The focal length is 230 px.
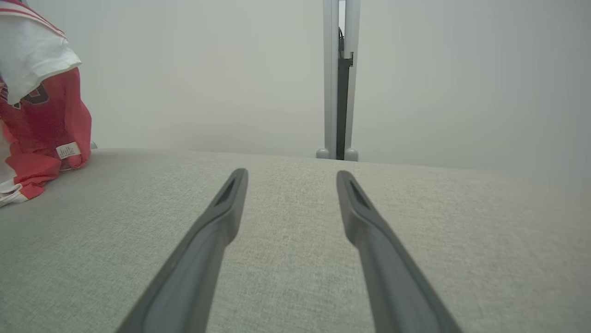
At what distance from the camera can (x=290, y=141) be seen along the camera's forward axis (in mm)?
727

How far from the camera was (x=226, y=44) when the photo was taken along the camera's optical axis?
629 mm

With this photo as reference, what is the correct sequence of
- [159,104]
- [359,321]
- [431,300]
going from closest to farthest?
1. [431,300]
2. [359,321]
3. [159,104]

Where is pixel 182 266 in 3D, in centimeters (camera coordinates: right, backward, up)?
(-3.3, -6.3, -2.3)

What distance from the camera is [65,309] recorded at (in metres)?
0.165

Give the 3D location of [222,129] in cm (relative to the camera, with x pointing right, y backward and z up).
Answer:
(-25.4, -77.3, 18.5)

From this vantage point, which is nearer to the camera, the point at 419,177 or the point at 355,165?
the point at 419,177

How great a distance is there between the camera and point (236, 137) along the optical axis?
774mm

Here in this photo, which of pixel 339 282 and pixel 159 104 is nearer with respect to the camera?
pixel 339 282

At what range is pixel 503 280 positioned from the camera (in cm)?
16.9

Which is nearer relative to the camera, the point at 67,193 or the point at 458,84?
the point at 67,193

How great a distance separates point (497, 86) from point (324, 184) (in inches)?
21.07

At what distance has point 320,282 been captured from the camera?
17.6 cm

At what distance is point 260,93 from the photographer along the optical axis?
676 mm

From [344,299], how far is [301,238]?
0.227 ft

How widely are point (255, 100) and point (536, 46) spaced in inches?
26.89

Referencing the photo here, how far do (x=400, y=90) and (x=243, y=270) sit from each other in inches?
23.27

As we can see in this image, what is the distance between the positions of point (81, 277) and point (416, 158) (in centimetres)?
72.8

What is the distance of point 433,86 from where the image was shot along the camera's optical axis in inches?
21.91

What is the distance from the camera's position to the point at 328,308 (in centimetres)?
15.9

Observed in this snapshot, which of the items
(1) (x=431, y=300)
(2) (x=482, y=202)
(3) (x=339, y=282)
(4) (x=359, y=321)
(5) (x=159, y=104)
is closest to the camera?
(1) (x=431, y=300)

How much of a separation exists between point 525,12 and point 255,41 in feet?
1.991

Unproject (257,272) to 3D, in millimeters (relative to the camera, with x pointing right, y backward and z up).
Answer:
(-33, -187, -73)
